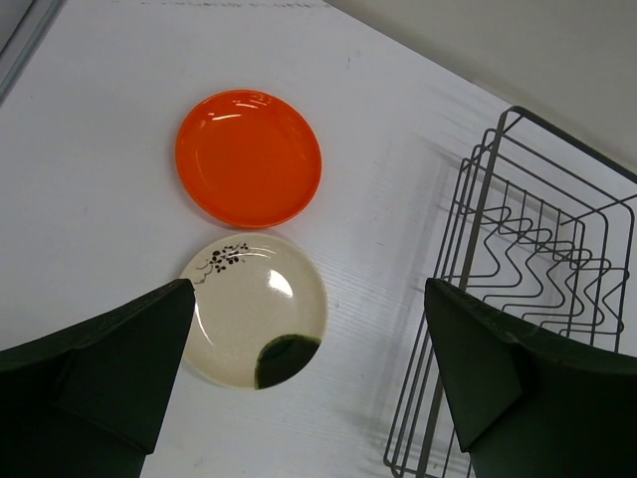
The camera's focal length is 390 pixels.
<question>Edge to edge, how wide is the orange plate near (246, 151)?
(a) 152 mm (b) 332 mm (c) 724 mm (d) 70 mm</question>
<answer>a</answer>
<question>The orange plate near (246, 151) vs the dish rack near (535, 241), which is nearer the lens?
(a) the dish rack (b) the orange plate</question>
<answer>b</answer>
